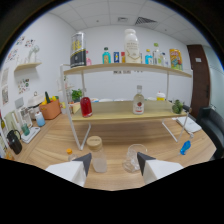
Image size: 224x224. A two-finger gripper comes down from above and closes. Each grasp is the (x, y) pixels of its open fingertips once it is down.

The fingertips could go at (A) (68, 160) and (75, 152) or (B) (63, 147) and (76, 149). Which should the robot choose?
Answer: A

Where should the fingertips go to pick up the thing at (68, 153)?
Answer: [[66, 158], [77, 153]]

